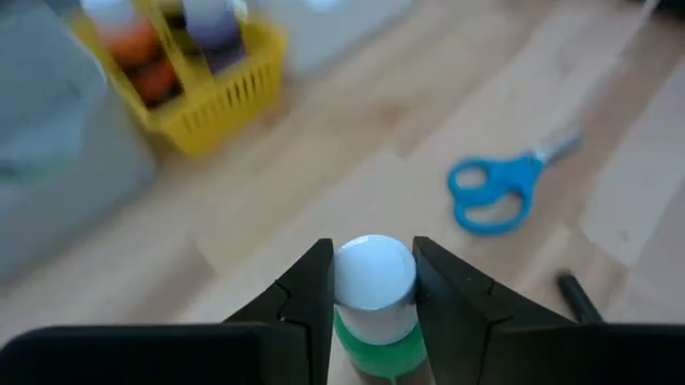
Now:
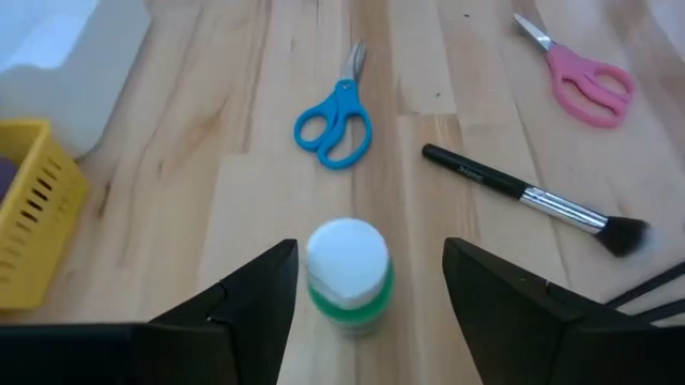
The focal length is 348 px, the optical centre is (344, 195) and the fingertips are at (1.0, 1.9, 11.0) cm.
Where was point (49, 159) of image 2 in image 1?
[267, 65]
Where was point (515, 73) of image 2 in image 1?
out of view
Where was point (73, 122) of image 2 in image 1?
[303, 48]
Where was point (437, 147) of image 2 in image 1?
[577, 282]
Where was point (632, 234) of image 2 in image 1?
out of view
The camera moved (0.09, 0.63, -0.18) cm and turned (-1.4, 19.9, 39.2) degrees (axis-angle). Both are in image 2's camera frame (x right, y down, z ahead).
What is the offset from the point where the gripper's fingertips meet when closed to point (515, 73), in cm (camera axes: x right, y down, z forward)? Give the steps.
Match in image 1: out of view, so can't triangulate
Depth ≈ 27.2 cm
Right of the camera ≈ 13.5 cm
Down from the camera ≈ -9.7 cm
From the fingertips = (right, down, depth) - fingertips = (13.5, -9.7, 27.2) - (1.0, 1.9, 11.0) = (12.5, -11.6, 16.2) cm
Would the fingertips close on that exact spot? no
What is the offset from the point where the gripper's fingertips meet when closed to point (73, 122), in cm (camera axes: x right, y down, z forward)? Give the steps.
Match in image 1: (303, 48)
Lens distortion: small
Corrected for the turn = (303, 48) rotated by (1.4, -19.9, -39.2) degrees = (71, 128)
Parallax in y = 128 - 122 = 6 px, too small to triangulate
Depth ≈ 24.2 cm
Right of the camera ≈ -19.2 cm
Down from the camera ≈ -5.2 cm
From the fingertips = (right, down, depth) - fingertips = (-19.2, -5.2, 24.2) - (1.0, 1.9, 11.0) = (-20.2, -7.1, 13.2) cm
Would the fingertips close on that exact spot? no
